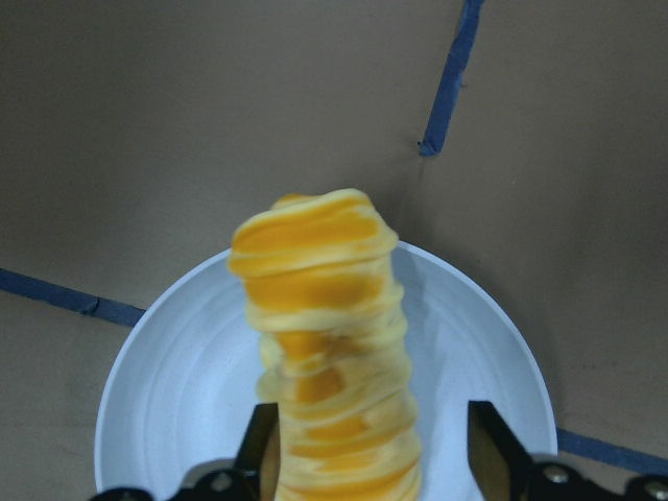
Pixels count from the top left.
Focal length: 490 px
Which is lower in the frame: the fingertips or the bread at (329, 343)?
The fingertips
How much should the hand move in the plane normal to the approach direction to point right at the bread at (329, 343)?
Left by 1.4 cm, then up by 2.2 cm
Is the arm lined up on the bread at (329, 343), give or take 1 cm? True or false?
False
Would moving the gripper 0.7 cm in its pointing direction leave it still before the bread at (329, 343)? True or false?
True
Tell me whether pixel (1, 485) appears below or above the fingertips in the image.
Below
